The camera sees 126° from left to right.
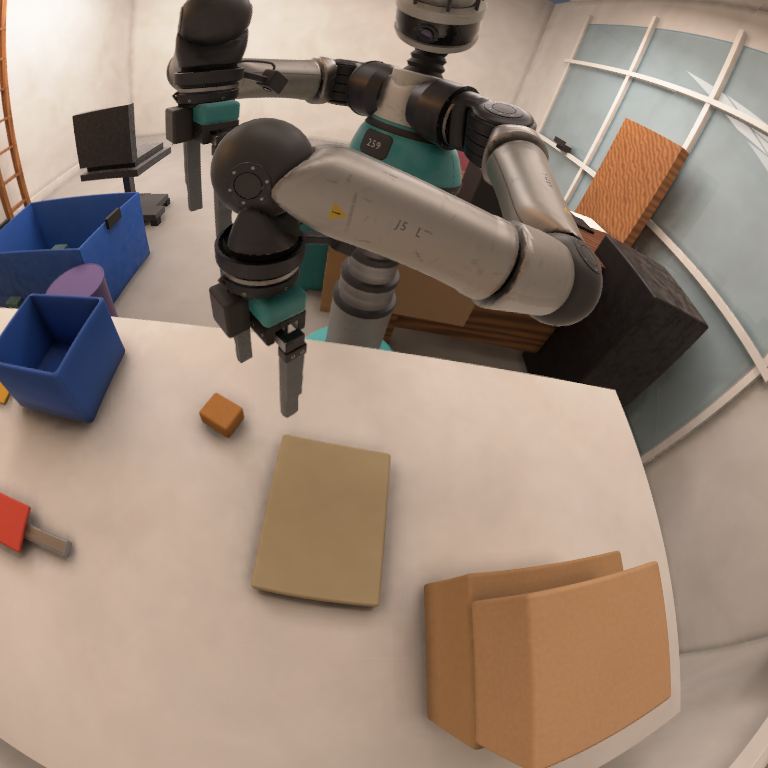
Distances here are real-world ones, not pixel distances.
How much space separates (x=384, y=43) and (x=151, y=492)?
4.500 m

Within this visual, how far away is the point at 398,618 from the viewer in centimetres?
38.3

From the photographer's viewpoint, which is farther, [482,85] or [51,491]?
[482,85]

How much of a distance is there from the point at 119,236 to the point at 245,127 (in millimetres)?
1834

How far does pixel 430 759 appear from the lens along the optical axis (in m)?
0.259

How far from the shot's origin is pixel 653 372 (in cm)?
130.8

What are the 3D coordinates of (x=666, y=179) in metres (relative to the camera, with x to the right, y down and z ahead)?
(1.439, -1.042, 1.135)

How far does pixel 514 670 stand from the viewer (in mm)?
194

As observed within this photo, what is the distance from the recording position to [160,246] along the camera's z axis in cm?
175.6

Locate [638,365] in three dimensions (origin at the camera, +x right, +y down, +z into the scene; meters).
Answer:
(1.139, -0.083, 1.267)

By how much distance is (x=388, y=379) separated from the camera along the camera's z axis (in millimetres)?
612

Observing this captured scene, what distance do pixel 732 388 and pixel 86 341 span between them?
2.038 m

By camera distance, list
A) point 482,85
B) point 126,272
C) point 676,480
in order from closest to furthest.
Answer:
point 676,480 → point 126,272 → point 482,85

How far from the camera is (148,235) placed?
1.800 meters

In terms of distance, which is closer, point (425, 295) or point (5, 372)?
point (5, 372)

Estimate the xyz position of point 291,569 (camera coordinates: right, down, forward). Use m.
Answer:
(-0.112, 0.226, 0.372)

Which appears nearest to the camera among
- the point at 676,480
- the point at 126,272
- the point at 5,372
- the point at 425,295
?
the point at 5,372

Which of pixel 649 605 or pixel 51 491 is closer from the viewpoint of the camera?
pixel 649 605

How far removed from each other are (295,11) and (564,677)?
485.8 centimetres

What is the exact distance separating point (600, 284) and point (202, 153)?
4057 millimetres

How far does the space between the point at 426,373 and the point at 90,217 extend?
7.311ft

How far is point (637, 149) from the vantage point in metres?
1.274

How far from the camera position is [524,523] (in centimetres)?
50.3
